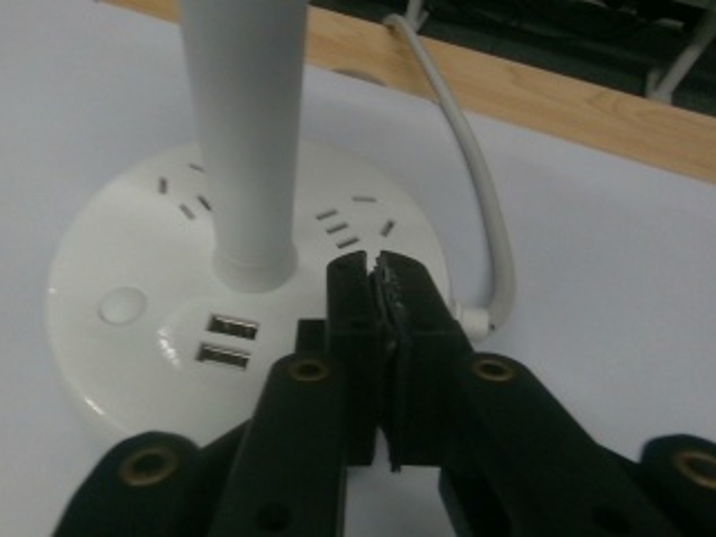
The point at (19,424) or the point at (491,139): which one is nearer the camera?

the point at (19,424)

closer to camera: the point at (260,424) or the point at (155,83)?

the point at (260,424)

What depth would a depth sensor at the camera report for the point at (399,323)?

8.3 centimetres

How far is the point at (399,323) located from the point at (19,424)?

12.0 centimetres

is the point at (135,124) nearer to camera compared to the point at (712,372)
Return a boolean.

false

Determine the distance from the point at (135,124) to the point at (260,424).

19.4 centimetres

